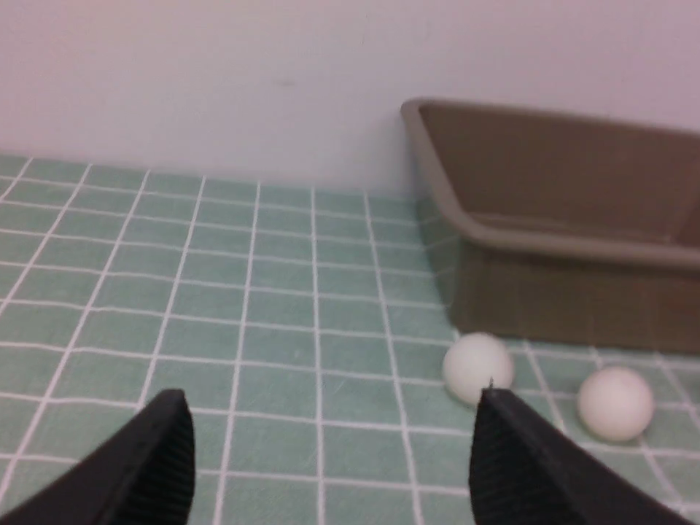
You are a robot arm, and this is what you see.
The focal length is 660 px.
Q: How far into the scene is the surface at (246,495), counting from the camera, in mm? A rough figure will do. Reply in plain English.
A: About 310 millimetres from the camera.
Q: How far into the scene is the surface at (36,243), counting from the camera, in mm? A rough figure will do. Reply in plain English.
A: About 450 millimetres from the camera.
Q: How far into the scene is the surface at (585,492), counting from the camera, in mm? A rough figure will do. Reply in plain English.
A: About 83 millimetres from the camera.
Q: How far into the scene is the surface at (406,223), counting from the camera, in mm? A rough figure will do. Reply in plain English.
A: About 573 millimetres from the camera.
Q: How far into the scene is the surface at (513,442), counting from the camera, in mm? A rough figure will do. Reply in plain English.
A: About 98 millimetres from the camera.
